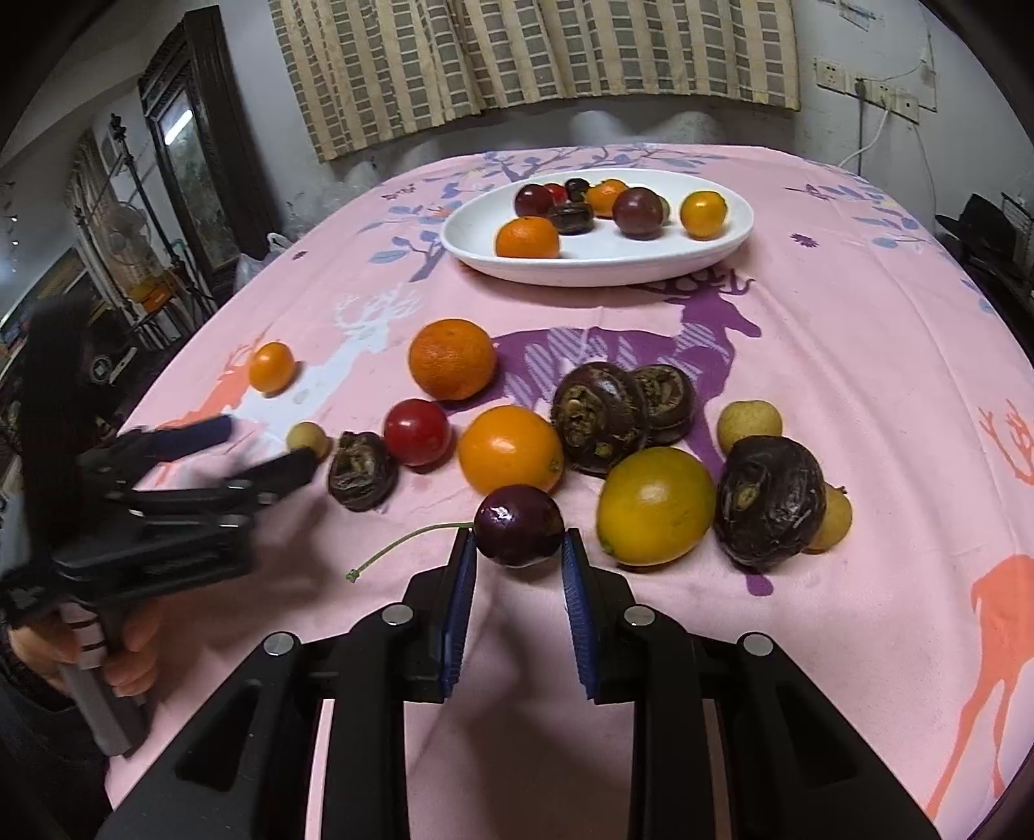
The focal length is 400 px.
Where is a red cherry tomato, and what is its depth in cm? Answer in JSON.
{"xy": [418, 433], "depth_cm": 16.4}
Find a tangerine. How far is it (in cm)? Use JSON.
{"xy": [508, 444], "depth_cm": 13.8}
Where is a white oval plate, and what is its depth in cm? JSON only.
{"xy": [665, 260], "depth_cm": 19.5}
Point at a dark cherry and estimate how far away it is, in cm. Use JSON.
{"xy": [637, 211], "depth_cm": 25.4}
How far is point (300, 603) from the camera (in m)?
0.142
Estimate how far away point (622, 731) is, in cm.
9.4
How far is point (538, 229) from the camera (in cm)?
23.5
